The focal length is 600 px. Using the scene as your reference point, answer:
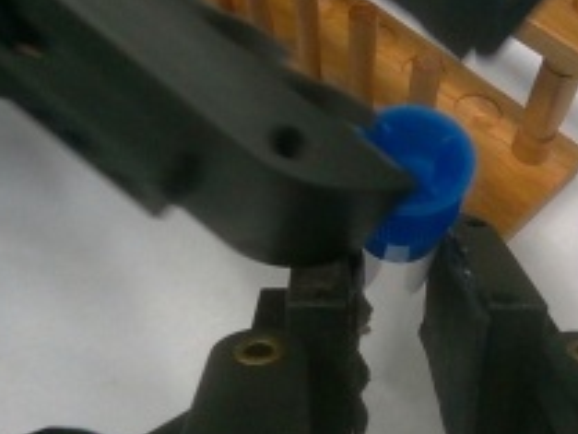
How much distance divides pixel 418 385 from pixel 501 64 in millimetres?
159

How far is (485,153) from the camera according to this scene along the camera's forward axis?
23.5 centimetres

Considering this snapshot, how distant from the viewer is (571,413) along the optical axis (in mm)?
60

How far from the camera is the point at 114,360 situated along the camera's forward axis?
220 millimetres

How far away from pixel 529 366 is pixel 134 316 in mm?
178

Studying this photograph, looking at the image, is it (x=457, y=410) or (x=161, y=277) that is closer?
(x=457, y=410)

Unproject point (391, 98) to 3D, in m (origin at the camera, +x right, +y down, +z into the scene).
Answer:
(0.044, -0.050, 0.253)

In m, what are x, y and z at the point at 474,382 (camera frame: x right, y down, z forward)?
(0.024, 0.022, 0.076)

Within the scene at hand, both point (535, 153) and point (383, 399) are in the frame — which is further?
point (535, 153)

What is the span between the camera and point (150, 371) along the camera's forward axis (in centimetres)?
21.6

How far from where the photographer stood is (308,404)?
0.063 metres

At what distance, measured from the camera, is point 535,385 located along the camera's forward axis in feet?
0.240

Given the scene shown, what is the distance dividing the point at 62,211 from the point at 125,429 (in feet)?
0.317

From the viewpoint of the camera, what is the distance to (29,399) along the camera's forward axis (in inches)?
8.47

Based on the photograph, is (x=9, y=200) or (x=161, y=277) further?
(x=9, y=200)

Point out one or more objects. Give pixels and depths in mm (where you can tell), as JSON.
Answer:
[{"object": "blue cap", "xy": [421, 175]}, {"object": "wooden rack", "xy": [560, 26], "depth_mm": 171}]

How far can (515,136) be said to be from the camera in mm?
228

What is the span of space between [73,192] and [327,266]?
0.615 feet
